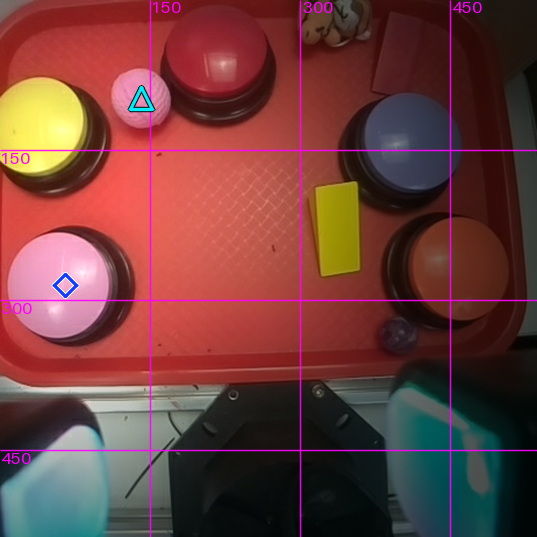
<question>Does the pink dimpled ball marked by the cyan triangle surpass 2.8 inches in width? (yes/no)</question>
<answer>No</answer>
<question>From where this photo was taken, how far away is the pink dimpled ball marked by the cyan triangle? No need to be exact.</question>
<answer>Roughly 10 inches</answer>
